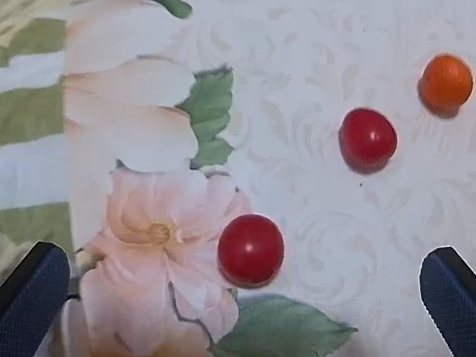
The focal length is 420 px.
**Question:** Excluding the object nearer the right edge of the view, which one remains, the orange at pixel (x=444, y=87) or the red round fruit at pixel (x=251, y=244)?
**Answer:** the red round fruit

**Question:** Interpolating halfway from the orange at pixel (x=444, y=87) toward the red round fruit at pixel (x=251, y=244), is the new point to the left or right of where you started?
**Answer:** left

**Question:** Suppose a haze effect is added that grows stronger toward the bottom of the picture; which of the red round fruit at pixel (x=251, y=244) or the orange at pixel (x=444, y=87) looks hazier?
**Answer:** the red round fruit

